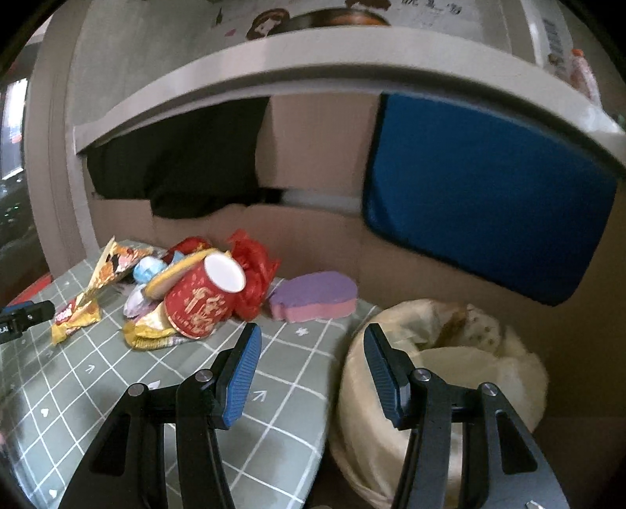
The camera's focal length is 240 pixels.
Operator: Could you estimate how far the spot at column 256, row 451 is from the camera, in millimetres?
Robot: approximately 137 millimetres
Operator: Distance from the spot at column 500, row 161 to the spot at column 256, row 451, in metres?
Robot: approximately 0.36 metres
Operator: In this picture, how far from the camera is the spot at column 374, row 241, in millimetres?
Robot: approximately 294 millimetres
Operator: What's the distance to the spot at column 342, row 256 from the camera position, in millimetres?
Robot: approximately 317 millimetres
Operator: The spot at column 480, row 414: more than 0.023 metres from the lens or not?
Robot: yes
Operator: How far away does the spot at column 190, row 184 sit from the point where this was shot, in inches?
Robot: approximately 13 inches
